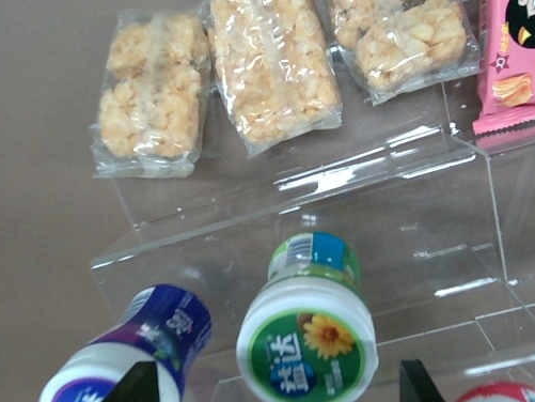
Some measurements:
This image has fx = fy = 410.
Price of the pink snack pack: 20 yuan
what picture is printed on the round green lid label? There's a yellow flower printed on it.
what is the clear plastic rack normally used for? It's normally used for displaying and organizing small items like snacks.
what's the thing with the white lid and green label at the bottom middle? It's a small plastic bottle that looks like a gum container.
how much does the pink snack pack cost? The pink snack pack costs 20 yuan.
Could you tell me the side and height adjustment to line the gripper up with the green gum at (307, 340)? 0.9 cm to the right, 0.8 cm up
